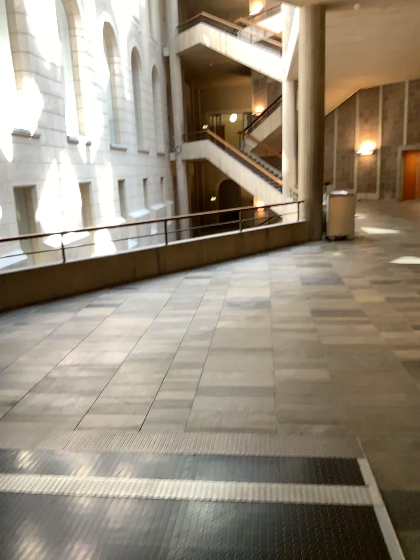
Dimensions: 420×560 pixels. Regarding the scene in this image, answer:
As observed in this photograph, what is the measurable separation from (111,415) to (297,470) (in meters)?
1.37

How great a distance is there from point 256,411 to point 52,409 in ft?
4.85

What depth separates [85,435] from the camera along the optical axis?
3037 mm

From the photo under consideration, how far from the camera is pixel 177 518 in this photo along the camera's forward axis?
88.1 inches

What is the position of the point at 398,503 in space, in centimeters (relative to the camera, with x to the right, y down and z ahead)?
(95, 115, 234)

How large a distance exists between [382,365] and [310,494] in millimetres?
1902

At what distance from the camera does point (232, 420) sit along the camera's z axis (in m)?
3.16

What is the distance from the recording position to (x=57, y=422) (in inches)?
127

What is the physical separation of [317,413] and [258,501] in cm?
103

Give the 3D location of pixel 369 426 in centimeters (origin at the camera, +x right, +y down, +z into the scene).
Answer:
(103, 98, 300)

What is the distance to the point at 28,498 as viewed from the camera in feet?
7.79

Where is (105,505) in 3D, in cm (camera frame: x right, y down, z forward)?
(-52, 116, 235)

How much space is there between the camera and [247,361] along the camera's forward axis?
416 cm

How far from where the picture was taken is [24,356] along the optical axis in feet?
14.8

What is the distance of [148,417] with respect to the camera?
3238 millimetres

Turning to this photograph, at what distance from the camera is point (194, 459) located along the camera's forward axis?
2730 millimetres
